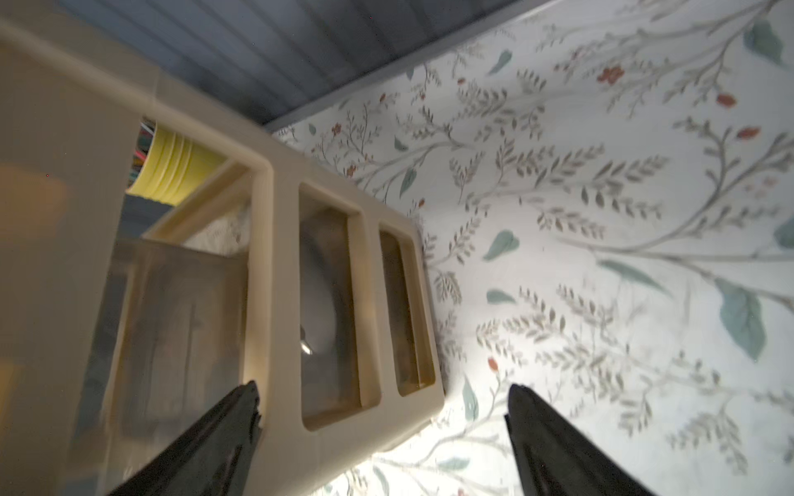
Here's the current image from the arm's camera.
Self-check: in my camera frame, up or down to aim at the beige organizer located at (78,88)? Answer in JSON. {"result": "up"}
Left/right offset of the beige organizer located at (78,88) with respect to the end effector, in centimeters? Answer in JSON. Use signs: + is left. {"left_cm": 10.9}
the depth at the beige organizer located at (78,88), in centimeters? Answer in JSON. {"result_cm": 9.8}
